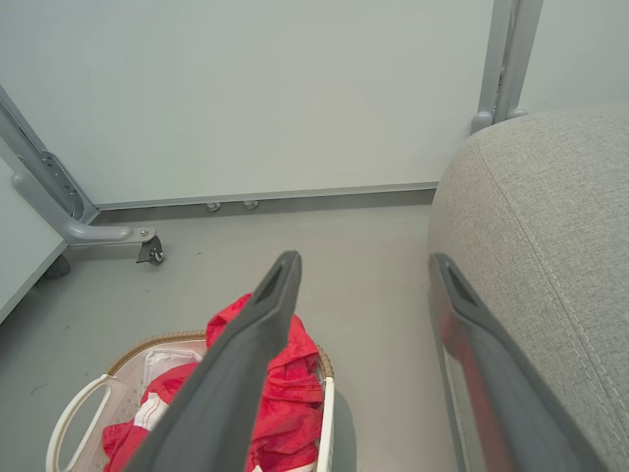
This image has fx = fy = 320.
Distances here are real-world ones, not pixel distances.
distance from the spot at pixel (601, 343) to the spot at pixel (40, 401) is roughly 798 millimetres
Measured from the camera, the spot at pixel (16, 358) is 668 millimetres away.
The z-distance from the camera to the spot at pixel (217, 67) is 610 millimetres.
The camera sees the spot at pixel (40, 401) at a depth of 588 millimetres.
